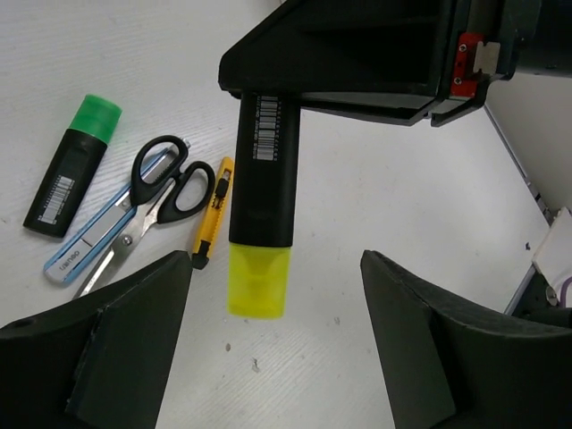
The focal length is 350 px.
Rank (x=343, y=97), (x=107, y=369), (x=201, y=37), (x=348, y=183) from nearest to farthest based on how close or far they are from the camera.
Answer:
1. (x=107, y=369)
2. (x=343, y=97)
3. (x=201, y=37)
4. (x=348, y=183)

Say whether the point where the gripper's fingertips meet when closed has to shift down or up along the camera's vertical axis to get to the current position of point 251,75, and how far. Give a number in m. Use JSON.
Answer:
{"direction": "up", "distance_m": 0.071}

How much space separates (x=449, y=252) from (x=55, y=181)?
41.9 cm

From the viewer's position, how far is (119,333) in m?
0.088

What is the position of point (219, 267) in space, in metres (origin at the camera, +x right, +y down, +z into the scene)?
(-0.056, 0.039, 0.283)

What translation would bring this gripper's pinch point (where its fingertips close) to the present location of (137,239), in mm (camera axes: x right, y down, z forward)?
(-104, -2, 103)

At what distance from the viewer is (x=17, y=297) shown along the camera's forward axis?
213 millimetres

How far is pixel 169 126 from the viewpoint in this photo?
0.955 ft

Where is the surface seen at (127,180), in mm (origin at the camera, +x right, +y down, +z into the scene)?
(-122, -30, 264)

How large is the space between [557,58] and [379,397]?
0.306m

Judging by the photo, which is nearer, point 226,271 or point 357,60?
point 357,60

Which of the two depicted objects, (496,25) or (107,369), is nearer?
(107,369)

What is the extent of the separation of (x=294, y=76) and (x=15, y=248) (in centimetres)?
20.9

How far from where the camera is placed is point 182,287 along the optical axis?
0.459 feet

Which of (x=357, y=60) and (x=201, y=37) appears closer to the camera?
(x=357, y=60)

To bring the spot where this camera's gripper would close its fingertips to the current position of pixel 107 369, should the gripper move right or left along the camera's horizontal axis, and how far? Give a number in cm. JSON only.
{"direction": "left", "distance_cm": 3.7}

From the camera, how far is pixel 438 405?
0.249ft

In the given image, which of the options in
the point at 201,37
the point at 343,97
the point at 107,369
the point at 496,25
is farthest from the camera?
the point at 201,37

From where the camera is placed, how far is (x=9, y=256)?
21.6cm

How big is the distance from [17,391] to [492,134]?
26.27 inches

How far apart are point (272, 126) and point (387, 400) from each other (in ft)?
0.996

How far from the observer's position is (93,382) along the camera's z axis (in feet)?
0.249

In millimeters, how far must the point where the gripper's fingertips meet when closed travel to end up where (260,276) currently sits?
10

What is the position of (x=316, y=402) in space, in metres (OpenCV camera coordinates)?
(0.024, 0.156, 0.297)

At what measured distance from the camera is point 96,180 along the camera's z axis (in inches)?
9.93

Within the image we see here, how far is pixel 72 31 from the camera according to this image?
0.270 metres
